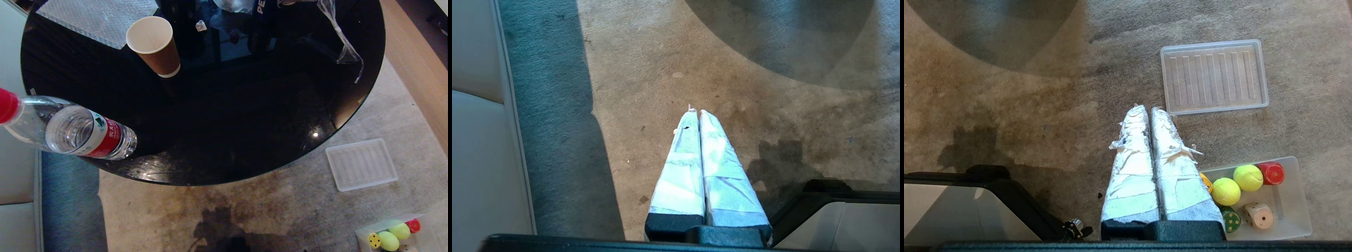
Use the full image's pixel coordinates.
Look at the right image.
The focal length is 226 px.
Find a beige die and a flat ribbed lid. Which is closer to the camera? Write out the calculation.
Beige die: pixel (1257, 214), depth ≈ 52.9 cm
Flat ribbed lid: pixel (1215, 77), depth ≈ 60.6 cm
Depths: 52.9 < 60.6
Closer to the camera: beige die
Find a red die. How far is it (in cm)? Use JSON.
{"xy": [1271, 173], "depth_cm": 53.8}
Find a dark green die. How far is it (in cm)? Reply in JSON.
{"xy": [1230, 220], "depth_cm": 52.4}
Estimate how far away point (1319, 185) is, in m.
0.590
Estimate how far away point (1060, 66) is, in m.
0.608
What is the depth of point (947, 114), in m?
0.599
